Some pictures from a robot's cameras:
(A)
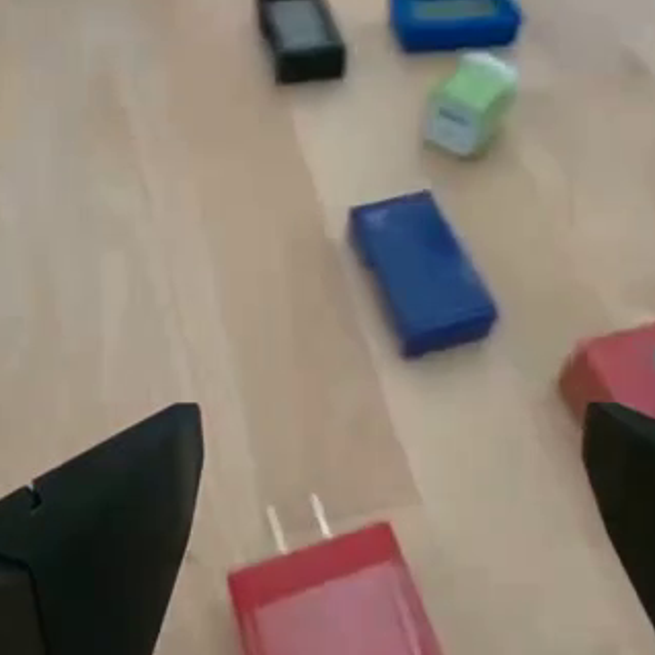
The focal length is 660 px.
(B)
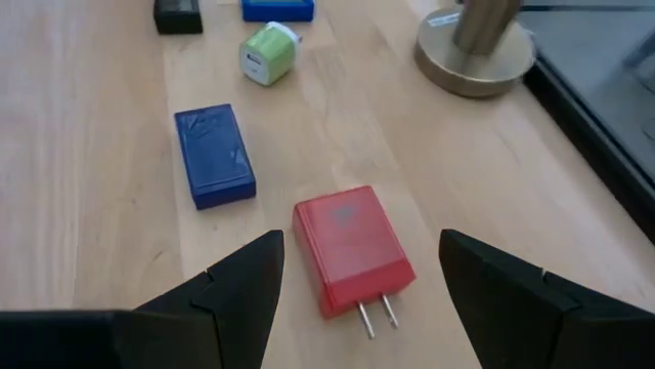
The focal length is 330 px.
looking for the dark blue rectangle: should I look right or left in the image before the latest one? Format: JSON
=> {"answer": "right"}
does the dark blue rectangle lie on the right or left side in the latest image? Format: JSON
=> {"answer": "left"}
